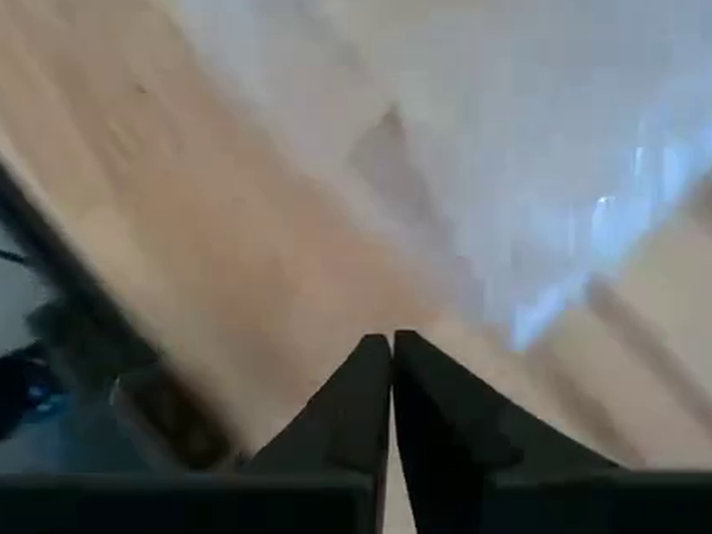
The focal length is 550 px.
[request] Please tell me the depth of the spot at (411, 316) as seen from the camera.
(a) 21 cm
(b) 12 cm
[reply] (a)
[request] am i right that the spot at (628, 322) is further from camera than the spot at (339, 421)
(a) Yes
(b) No
[reply] (a)
[request] Less than 38 cm from the camera: is that where the spot at (136, 448) is?
(a) No
(b) Yes
[reply] (b)
[request] Give the depth of the spot at (107, 290) relative to the camera.
(a) 23 cm
(b) 16 cm
[reply] (a)
[request] Give me the depth of the spot at (584, 68).
(a) 22 cm
(b) 14 cm
[reply] (a)
[request] Could you estimate how far the spot at (531, 29) is from the camera?
(a) 22 cm
(b) 12 cm
(c) 6 cm
[reply] (a)
